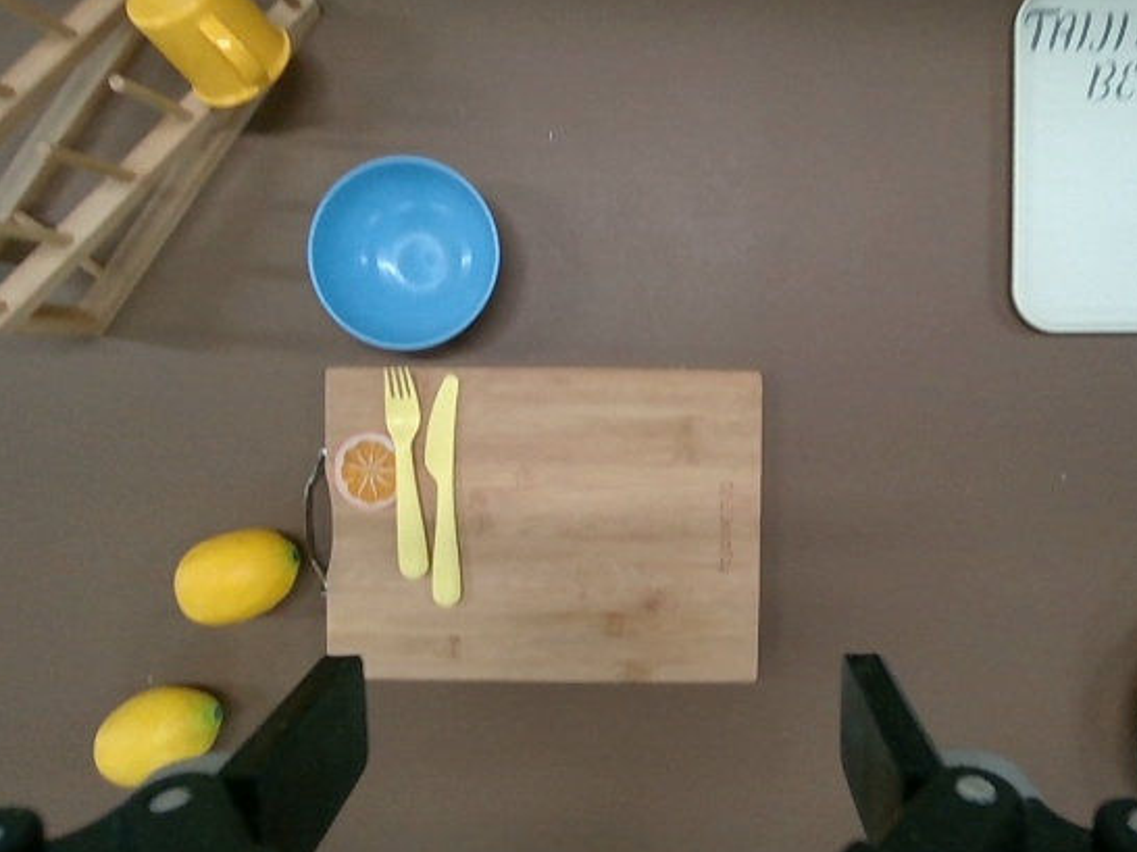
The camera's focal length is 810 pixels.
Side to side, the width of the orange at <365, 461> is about 46 millimeters.
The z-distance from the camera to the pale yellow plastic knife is 607 millimeters.
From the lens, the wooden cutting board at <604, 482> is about 612 millimeters away.
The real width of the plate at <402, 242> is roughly 135 millimeters.
